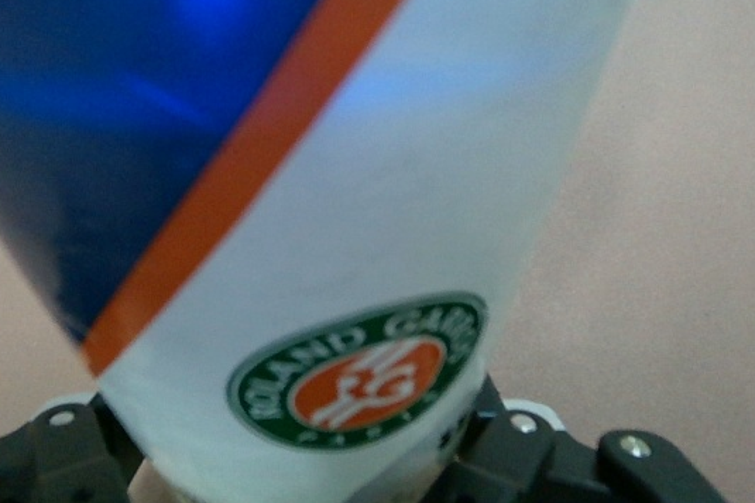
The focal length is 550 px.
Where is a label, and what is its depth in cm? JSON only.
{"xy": [347, 382], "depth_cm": 6.1}
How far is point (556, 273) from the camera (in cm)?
20.0
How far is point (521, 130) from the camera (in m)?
0.213
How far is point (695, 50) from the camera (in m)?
0.280
